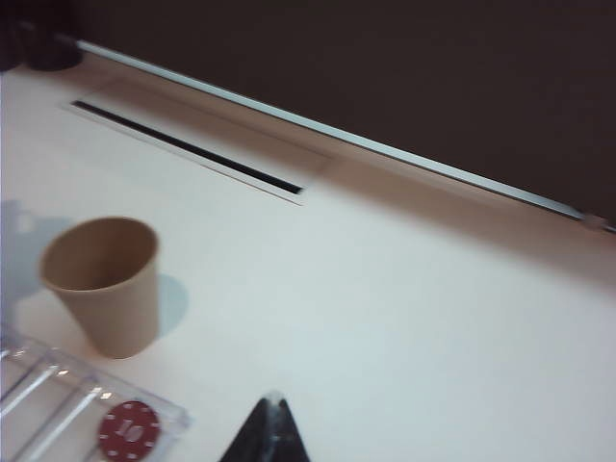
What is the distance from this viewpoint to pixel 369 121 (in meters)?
0.56

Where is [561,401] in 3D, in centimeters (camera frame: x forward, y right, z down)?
(34.9, 19.7, 13.7)

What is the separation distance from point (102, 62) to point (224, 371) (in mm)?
602

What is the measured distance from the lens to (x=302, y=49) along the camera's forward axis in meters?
0.53

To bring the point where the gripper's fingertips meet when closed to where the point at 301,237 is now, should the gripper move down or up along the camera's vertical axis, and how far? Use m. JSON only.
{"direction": "up", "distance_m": 0.029}

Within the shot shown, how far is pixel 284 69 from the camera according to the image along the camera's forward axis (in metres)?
0.56

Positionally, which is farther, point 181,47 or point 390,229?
point 181,47

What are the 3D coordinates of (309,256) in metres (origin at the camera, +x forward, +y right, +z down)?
(0.440, -0.004, 0.027)

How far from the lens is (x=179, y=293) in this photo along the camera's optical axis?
0.40 meters

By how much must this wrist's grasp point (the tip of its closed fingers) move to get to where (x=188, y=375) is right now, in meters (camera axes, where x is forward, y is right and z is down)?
(0.243, -0.088, 0.075)

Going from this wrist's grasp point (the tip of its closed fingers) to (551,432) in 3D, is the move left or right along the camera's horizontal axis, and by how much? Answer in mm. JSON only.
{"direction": "right", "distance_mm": 187}

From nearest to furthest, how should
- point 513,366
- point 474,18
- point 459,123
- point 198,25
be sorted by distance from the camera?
1. point 513,366
2. point 474,18
3. point 459,123
4. point 198,25

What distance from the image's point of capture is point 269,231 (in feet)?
1.52

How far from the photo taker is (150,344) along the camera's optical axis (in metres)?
0.35

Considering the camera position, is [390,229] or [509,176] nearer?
[390,229]

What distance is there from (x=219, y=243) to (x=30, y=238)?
18.1 centimetres

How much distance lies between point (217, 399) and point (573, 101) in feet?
1.40

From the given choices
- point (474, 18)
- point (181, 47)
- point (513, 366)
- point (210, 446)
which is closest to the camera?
point (210, 446)

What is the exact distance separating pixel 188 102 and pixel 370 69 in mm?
284

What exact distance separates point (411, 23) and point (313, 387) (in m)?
0.37

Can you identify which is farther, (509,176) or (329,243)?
(509,176)

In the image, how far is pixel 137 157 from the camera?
21.14 inches

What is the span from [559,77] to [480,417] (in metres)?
0.32

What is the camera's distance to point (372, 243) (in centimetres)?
46.3

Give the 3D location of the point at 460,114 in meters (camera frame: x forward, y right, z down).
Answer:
(0.493, 0.165, -0.130)

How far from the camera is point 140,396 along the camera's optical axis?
32.4 centimetres

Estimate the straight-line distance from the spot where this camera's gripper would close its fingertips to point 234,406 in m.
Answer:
0.25
